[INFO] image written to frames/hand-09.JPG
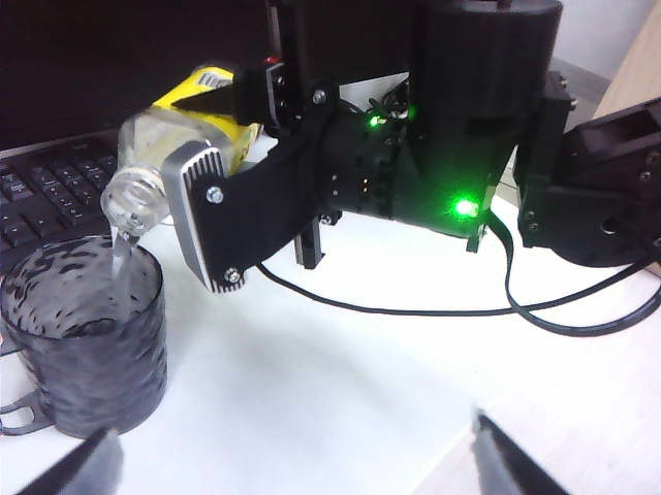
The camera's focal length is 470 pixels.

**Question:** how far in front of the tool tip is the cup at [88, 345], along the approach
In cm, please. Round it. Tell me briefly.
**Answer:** Close to 11 cm.

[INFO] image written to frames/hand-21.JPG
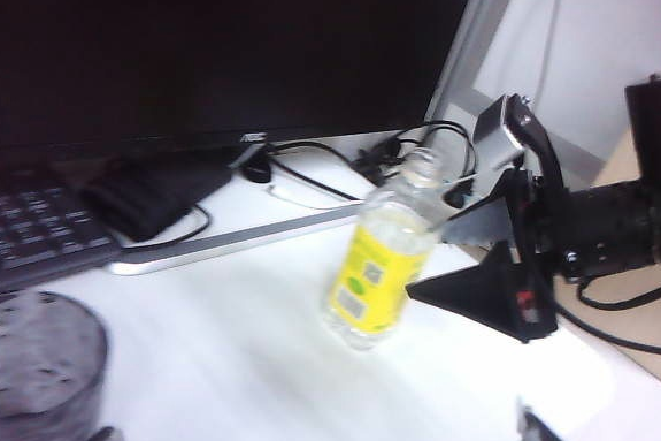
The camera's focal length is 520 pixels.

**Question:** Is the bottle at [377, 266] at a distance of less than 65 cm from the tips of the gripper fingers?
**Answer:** yes

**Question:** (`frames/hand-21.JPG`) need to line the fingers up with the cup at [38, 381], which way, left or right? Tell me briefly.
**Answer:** From what I can see, left.

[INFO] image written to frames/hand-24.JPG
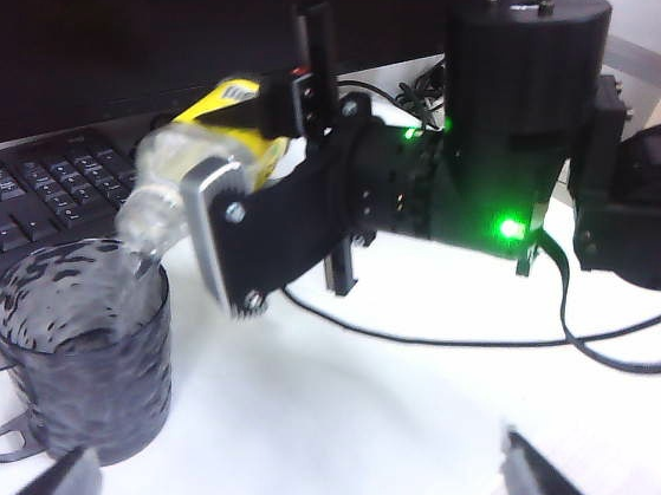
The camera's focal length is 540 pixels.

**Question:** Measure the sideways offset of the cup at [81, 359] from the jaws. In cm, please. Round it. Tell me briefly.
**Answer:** Maybe 11 cm to the left.

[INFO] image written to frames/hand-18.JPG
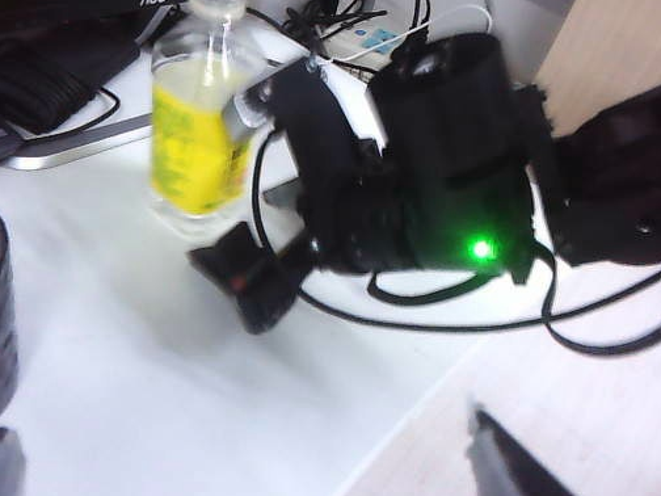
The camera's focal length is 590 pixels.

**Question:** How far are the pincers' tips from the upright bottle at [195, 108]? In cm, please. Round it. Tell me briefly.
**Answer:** roughly 27 cm

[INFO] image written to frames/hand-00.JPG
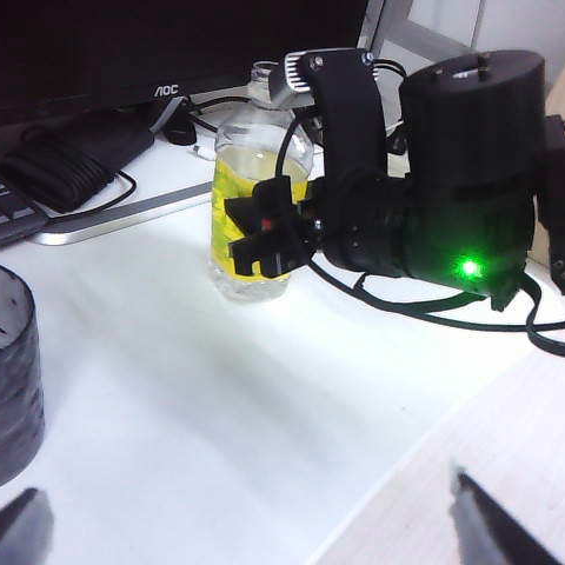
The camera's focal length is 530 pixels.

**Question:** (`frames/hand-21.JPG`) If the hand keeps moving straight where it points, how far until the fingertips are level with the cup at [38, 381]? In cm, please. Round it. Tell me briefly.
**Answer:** Close to 15 cm.

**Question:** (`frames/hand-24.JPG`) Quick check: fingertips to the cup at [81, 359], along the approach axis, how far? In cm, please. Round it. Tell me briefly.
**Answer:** Around 11 cm forward.

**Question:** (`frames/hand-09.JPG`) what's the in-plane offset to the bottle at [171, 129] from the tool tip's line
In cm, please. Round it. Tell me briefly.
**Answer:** 8 cm to the left and 1 cm up, roughly.

